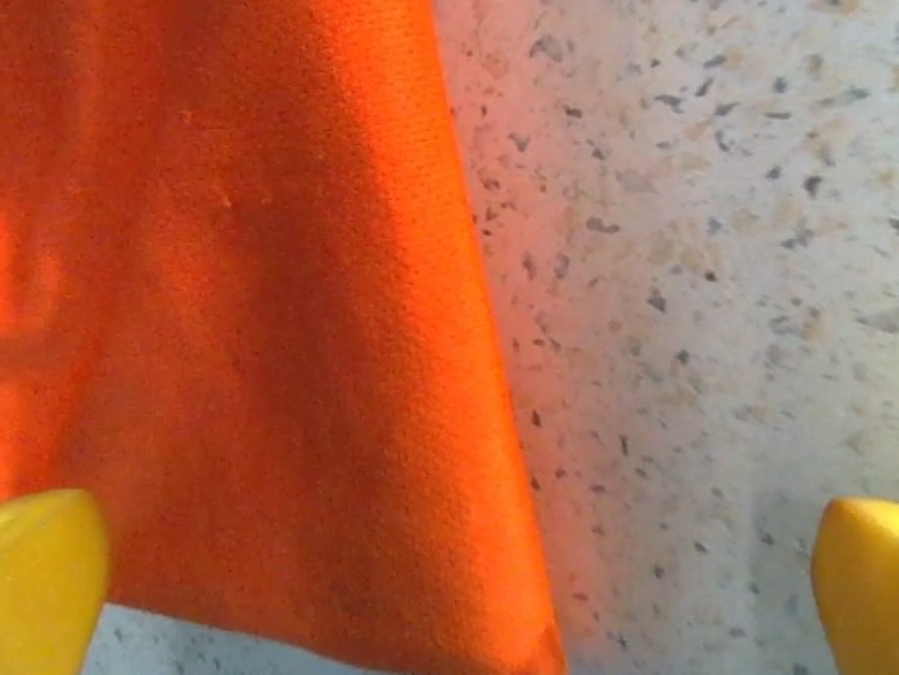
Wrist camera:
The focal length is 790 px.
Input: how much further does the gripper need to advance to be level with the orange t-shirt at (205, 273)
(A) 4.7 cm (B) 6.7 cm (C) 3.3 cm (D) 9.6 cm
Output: A
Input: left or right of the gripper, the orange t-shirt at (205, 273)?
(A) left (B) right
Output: A
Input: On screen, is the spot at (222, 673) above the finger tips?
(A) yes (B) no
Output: B
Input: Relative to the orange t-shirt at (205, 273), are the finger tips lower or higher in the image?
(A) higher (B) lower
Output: B
